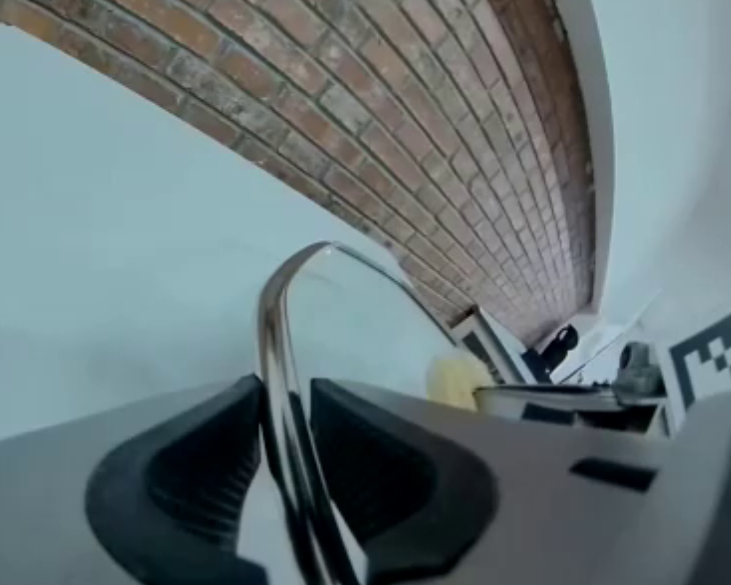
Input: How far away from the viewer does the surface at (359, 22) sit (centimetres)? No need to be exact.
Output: It's 41 cm away.
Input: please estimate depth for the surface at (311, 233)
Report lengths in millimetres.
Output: Depth: 431 mm.
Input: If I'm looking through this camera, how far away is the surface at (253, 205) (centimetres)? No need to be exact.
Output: Looks like 34 cm.
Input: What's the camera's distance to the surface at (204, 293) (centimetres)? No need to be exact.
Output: I'd say 20 cm.
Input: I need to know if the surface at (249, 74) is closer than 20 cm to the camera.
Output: No
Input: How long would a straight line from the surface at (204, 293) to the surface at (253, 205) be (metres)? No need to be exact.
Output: It's about 0.18 m.
